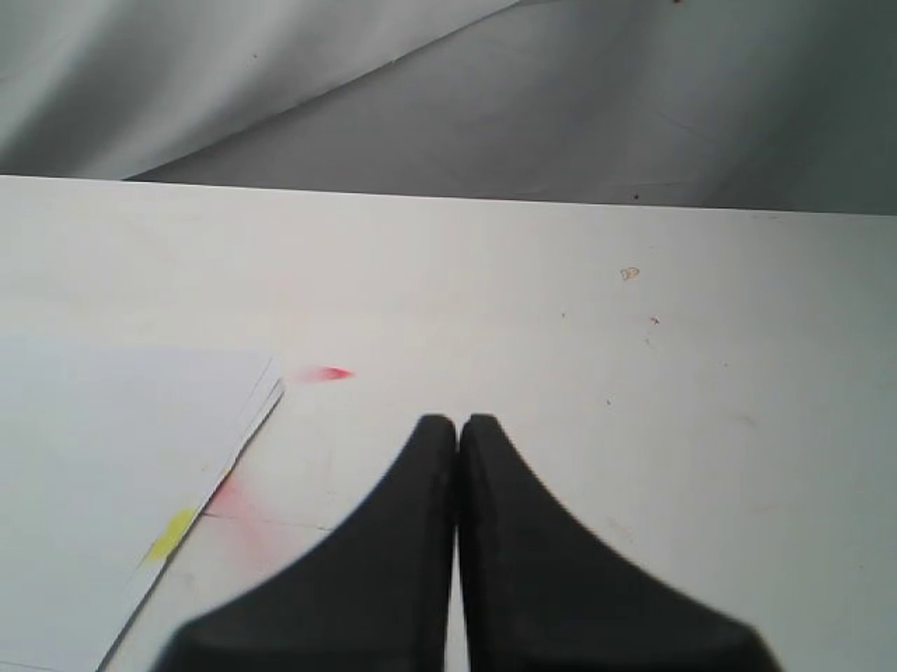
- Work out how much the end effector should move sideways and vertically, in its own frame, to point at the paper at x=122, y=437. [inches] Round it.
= left by 7 / down by 5
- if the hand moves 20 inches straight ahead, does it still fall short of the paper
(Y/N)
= N
